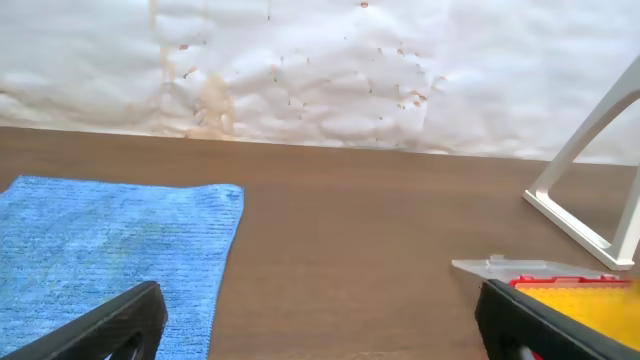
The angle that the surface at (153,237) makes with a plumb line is 89°.
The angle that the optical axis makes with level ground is 30°.
